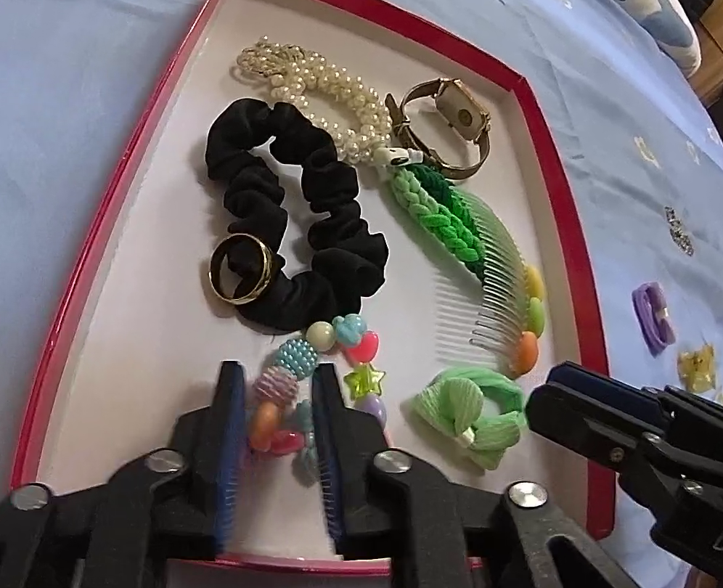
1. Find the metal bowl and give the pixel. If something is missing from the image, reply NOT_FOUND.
NOT_FOUND
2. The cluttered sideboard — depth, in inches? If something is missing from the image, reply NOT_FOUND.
NOT_FOUND
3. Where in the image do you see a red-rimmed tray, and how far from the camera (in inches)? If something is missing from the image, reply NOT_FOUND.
x=543, y=136, 10.1 in
